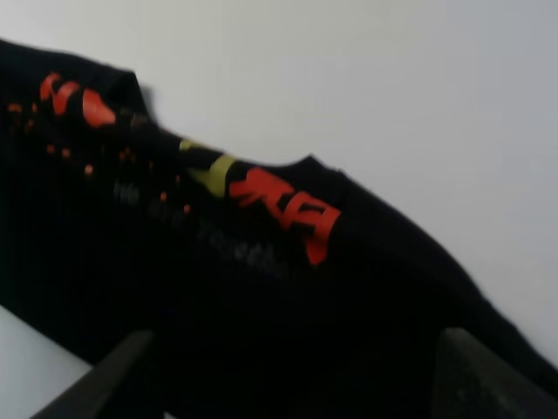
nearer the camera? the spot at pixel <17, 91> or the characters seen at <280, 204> Closer: the characters seen at <280, 204>
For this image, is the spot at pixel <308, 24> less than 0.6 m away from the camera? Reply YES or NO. YES.
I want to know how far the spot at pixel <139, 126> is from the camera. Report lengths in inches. The spot at pixel <139, 126> sits about 12.1 in away.
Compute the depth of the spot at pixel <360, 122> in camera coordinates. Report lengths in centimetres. I'd say 34.3 cm.
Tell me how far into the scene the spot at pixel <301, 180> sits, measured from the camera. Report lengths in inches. Roughly 11.9 in.
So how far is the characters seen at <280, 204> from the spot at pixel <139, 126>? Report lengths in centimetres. Roughly 9.6 cm in a straight line.
